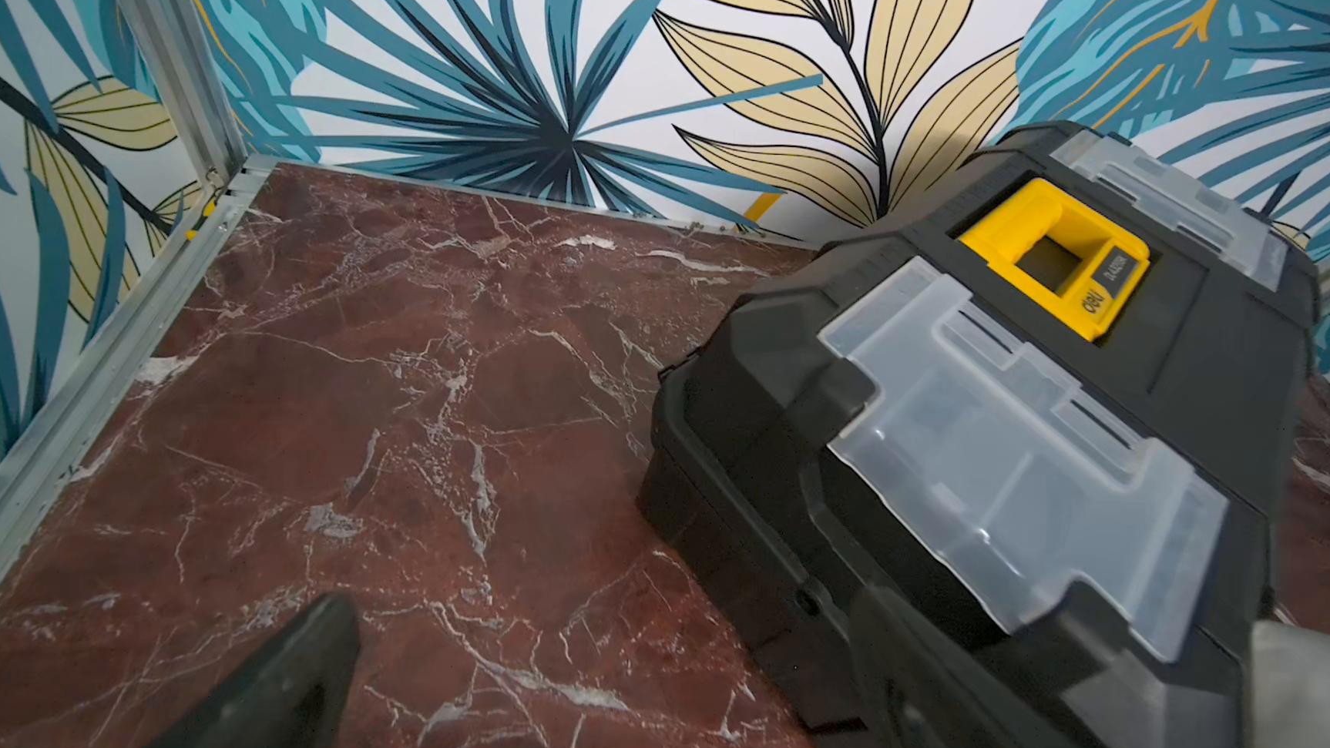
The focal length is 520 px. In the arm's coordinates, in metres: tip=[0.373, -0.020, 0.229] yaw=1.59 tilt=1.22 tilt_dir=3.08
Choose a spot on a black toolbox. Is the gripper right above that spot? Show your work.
Black toolbox: at (969, 534)
Spot straight below the gripper: (504, 741)
Offset right in the image ~ 0.125 m
Offset up in the image ~ 0.035 m
Image right, in the arm's axes = (cos(yaw), sin(yaw)) = (cos(1.59), sin(1.59)) = (-0.019, 1.000)
Image up, in the arm's axes = (-sin(yaw), cos(yaw)) = (-1.000, -0.019)
Move = offset right * image right + offset up * image up = 0.125 * (-0.019, 1.000) + 0.035 * (-1.000, -0.019) = (-0.037, 0.124) m
Goal = tip + move = (0.373, -0.020) + (-0.037, 0.124) = (0.336, 0.104) m
Length of the move = sqrt((-0.037)**2 + 0.124**2) = 0.129 m
Lined up (within 0.02 m)? 0.129 >= 0.02, so no
